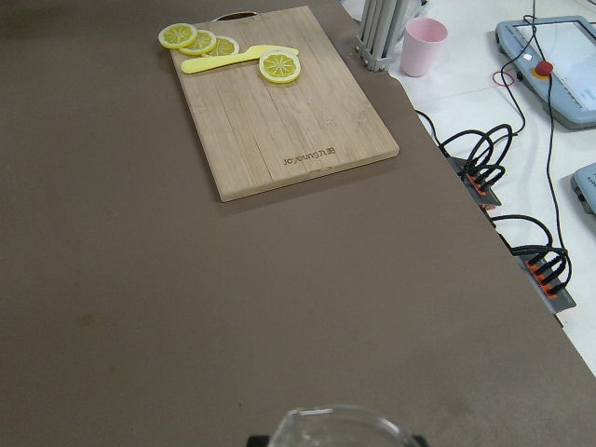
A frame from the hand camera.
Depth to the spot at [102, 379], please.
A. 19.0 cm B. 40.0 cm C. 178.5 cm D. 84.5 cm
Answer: B. 40.0 cm
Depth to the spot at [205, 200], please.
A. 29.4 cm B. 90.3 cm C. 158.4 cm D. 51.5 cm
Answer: D. 51.5 cm
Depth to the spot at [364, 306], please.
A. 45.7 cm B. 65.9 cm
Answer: A. 45.7 cm
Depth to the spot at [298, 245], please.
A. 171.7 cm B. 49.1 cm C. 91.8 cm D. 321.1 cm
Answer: B. 49.1 cm
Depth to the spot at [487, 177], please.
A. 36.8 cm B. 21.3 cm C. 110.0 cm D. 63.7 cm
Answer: D. 63.7 cm
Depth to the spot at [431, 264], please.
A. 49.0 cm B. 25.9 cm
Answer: A. 49.0 cm
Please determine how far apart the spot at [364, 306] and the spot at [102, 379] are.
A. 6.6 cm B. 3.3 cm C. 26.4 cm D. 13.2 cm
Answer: C. 26.4 cm
